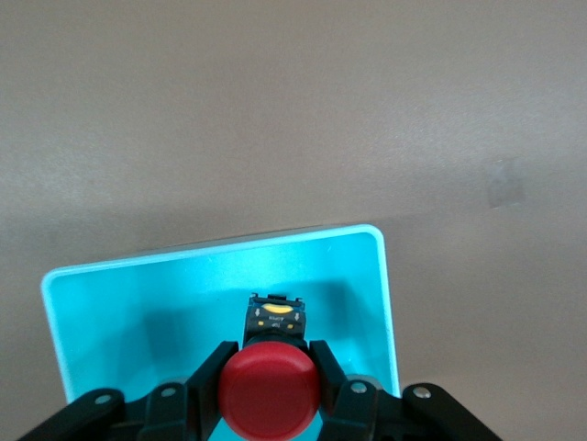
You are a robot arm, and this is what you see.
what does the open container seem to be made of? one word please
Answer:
plastic
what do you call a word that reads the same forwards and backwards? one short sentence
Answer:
it's called a palindrome.
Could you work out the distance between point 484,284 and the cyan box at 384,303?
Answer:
approx. 11.5 cm
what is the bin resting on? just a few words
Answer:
a plain greyish-brown surface
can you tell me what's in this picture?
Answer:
a black gripper with a round red part is held over a bright blue bin on a plain greyish-brown surface.
